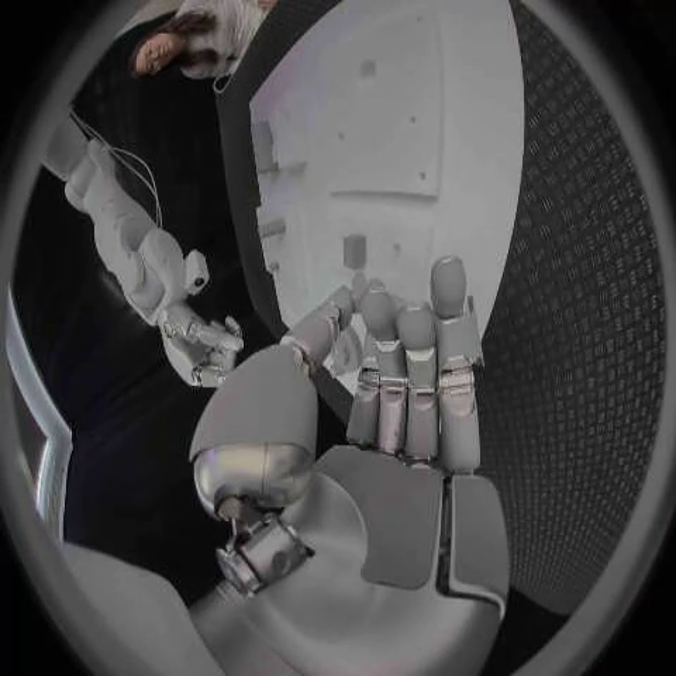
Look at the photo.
Give me the range from the camera to pixel (182, 341).
A: 453 millimetres B: 237 millimetres
-> B
What distance separates pixel (182, 341) from pixel (451, 237)?
A: 193 millimetres B: 627 millimetres C: 347 millimetres
-> C
Now determine: pixel (262, 271) or pixel (451, 237), which is farther from the camera?
A: pixel (451, 237) B: pixel (262, 271)
-> B
Quick one: depth of pixel (499, 444)?
A: 133 millimetres B: 210 millimetres
-> A
distance camera pixel (497, 196)
A: 47 millimetres B: 132 millimetres C: 79 millimetres
-> C
